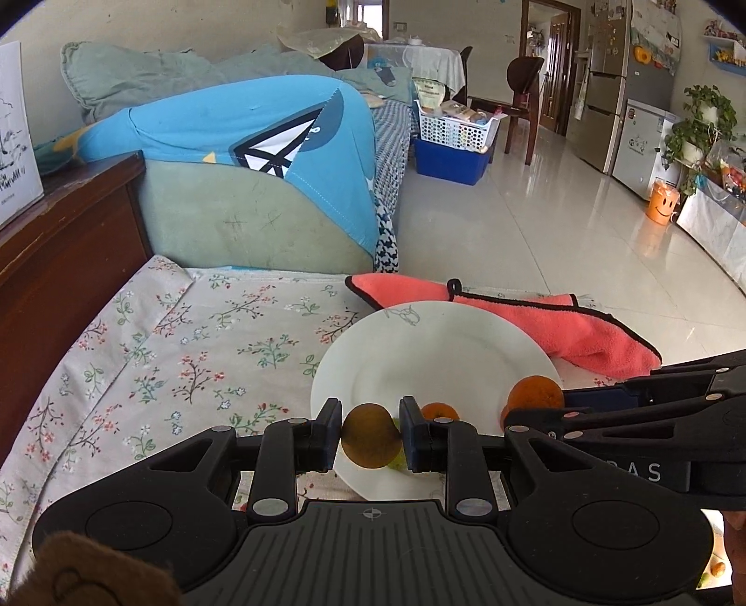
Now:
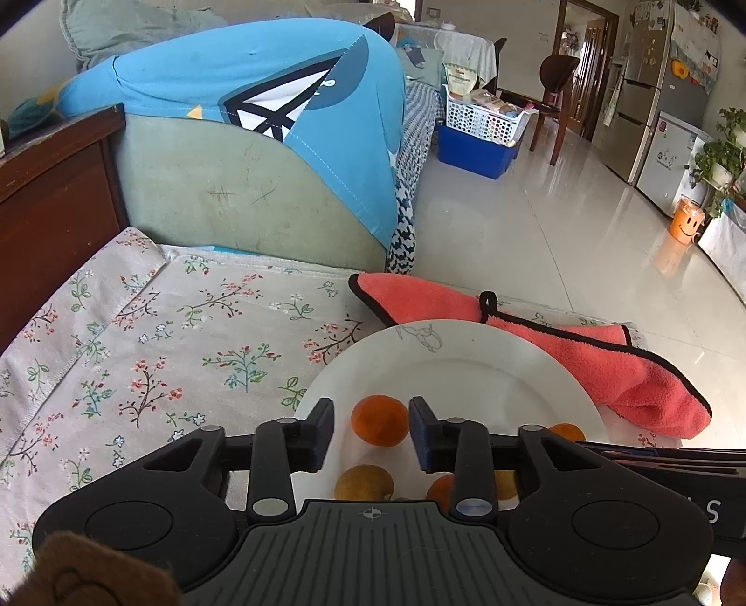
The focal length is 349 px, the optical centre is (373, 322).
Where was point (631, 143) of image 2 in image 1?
[603, 134]
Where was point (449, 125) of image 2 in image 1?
[423, 138]
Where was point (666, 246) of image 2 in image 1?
[646, 229]
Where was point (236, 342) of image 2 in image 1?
[262, 336]
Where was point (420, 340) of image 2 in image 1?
[402, 317]
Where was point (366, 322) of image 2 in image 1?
[361, 311]
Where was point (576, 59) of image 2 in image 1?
[540, 59]
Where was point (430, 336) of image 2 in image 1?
[410, 314]
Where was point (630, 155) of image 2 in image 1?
[603, 146]
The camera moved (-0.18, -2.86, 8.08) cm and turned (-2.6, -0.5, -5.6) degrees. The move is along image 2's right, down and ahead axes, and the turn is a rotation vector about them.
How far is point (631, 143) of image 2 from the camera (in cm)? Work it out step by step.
Same point in image 1: (603, 134)
Lens distortion: too large to triangulate
Depth ~ 197.3 cm
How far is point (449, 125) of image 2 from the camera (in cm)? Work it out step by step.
Same point in image 1: (423, 138)
Lens distortion: too large to triangulate
Depth ~ 144.9 cm
